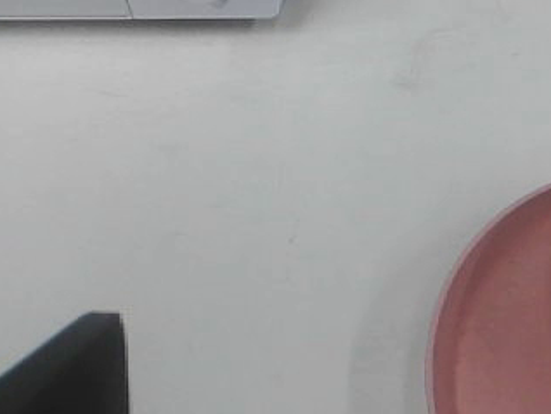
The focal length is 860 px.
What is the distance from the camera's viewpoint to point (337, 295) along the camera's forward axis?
41.8 cm

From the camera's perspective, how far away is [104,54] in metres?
0.55

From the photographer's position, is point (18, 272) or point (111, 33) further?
point (111, 33)

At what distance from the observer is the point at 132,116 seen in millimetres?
515

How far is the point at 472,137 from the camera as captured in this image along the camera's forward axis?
0.46 metres

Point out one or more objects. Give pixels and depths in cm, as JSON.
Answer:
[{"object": "flat round pink plate", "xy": [522, 407], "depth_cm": 36.0}]

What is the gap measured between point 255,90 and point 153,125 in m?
0.06

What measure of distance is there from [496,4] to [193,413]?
30.7cm

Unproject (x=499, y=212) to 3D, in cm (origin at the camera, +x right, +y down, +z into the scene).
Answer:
(11.4, 0.3, 43.1)

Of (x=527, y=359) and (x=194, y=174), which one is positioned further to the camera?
(x=194, y=174)

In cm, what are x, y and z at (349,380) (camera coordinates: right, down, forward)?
(3.3, 7.7, 39.0)

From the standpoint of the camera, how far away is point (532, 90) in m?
0.48

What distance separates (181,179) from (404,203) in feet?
0.40

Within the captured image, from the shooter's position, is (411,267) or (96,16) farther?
(96,16)

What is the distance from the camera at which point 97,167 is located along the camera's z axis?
1.624ft

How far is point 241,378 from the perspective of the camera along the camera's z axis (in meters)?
0.40

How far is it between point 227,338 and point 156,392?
0.04 metres

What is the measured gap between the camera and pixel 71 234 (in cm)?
46.9
